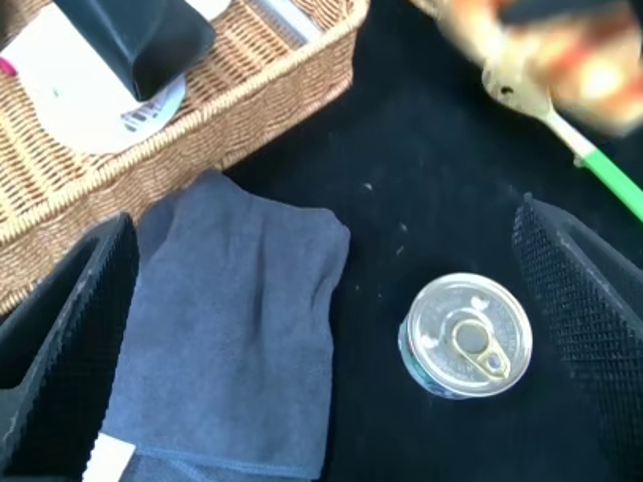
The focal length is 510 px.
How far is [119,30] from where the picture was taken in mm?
283

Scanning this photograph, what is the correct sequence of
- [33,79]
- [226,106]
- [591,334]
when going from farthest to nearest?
[33,79] → [226,106] → [591,334]

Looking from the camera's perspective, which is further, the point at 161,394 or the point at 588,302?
the point at 161,394

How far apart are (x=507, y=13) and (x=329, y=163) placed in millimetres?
154

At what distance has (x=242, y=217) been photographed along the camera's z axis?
31.3 centimetres

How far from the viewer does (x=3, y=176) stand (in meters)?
0.324

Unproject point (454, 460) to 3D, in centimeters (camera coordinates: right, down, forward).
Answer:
(7.2, 12.1, 28.5)

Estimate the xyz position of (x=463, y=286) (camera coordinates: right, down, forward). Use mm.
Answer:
(78, 25, 290)

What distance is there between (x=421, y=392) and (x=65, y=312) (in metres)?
0.251

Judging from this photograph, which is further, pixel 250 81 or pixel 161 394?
pixel 250 81

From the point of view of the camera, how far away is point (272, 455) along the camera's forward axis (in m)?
0.266

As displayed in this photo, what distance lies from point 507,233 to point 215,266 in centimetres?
19.2

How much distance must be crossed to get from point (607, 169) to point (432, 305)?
168mm

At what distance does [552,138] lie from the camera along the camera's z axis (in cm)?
38.0

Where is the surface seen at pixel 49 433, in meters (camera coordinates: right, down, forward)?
(-0.039, 0.028, 0.071)

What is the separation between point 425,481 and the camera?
0.918 feet

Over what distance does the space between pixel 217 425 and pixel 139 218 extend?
0.453 feet

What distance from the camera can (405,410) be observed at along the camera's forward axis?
0.965ft

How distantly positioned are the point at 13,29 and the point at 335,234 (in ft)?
0.965

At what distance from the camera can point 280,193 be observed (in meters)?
0.343

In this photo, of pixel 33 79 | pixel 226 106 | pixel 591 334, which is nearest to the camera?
pixel 591 334

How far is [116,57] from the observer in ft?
0.935

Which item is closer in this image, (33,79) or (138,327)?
(138,327)
